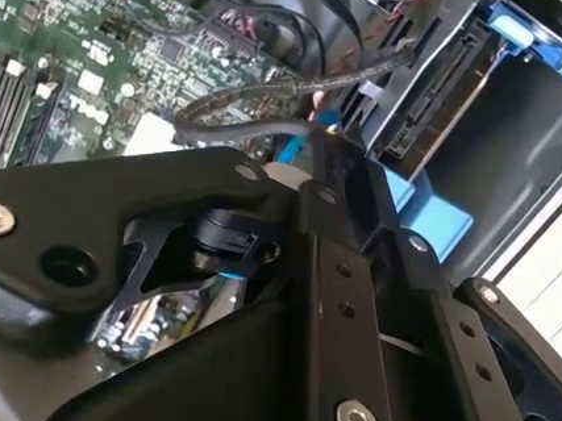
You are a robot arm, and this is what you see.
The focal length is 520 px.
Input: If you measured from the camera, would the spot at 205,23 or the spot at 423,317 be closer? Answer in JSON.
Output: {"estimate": "spot at 423,317"}
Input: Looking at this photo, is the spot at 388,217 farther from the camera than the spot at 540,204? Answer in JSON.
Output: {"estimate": false}
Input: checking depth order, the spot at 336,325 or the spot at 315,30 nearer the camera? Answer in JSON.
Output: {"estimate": "spot at 336,325"}
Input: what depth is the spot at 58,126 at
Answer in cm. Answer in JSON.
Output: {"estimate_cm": 35.8}
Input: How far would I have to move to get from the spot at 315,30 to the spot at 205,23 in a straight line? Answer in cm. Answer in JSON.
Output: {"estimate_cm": 6.7}
